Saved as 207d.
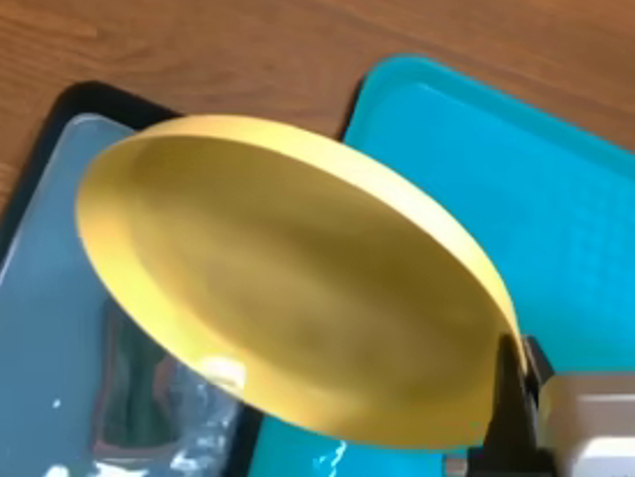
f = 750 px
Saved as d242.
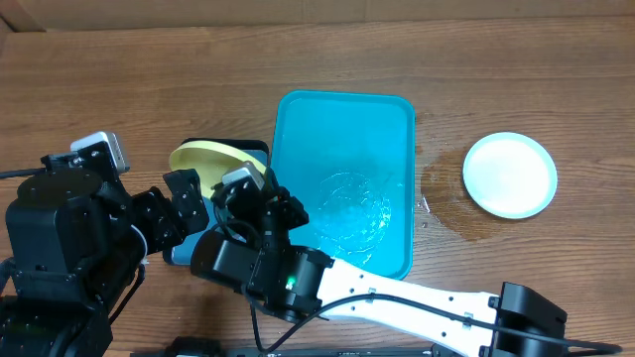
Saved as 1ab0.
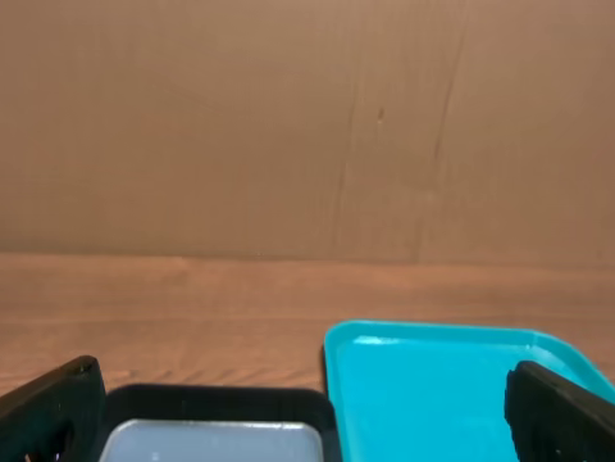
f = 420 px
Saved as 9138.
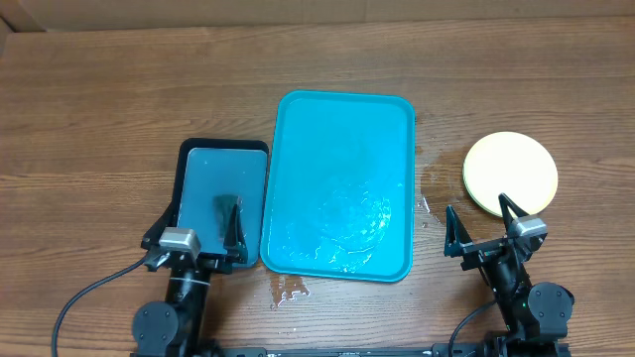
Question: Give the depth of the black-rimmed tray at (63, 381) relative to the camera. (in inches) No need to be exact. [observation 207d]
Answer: 17

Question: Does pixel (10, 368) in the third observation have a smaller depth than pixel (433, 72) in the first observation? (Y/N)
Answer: Y

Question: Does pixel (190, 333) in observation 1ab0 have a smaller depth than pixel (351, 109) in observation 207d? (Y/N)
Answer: Y

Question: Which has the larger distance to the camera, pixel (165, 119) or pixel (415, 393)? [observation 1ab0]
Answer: pixel (165, 119)

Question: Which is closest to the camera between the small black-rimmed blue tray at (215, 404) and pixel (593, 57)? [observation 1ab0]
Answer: small black-rimmed blue tray at (215, 404)

